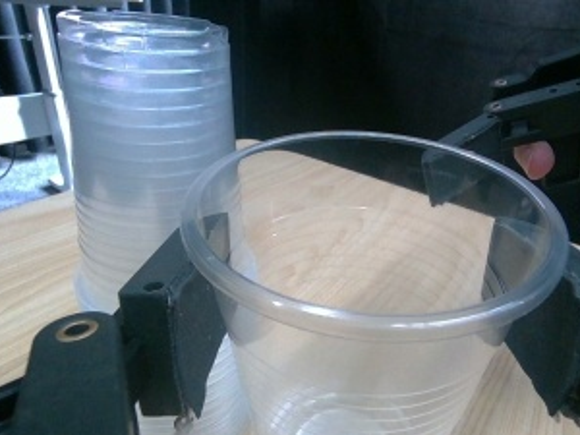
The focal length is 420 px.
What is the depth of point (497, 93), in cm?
19.5
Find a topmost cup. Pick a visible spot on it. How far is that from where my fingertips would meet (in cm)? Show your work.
Where the fingertips would meet: at (359, 256), depth ≈ 11.2 cm
Topmost cup: at (116, 41), depth ≈ 11.7 cm
Ahead = object depth − fingertip depth = 11.7 − 11.2 = 0.5 cm
Right of the fingertips ≈ -6.7 cm
Down from the fingertips ≈ -6.0 cm
Total distance = √(ahead² + right² + down²) = √(0.5² + (-6.7)² + (-6.0)²) = 9.0 cm
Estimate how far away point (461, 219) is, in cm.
10.4
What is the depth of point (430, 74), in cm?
118.1
